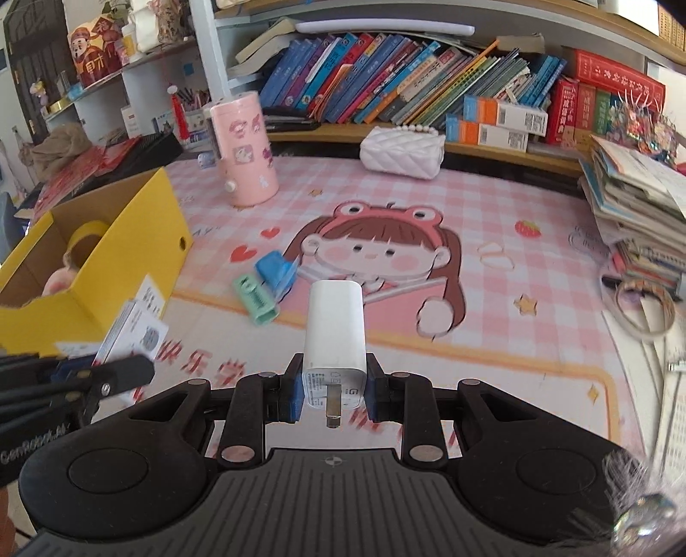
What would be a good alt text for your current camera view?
A black robotic gripper holds a white object above a pink cartoon desk mat, with a row of books behind.

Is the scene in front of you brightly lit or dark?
Fairly brightly lit

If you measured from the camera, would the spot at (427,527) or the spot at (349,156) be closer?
spot at (427,527)

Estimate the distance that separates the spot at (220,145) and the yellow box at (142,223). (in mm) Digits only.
170

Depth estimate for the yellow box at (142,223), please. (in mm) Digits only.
290

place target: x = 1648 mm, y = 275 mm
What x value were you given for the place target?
1648 mm

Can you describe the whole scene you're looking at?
I'm looking at a desk covered with a pink checked mat that has a cartoon girl printed on it, with a black gripper holding a white object in the foreground. A yellow box and a pink cylinder sit toward the left, and there are stacks of papers on the right. A shelf full of colorful books runs along the back.

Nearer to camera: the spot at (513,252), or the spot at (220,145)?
spot at (513,252)

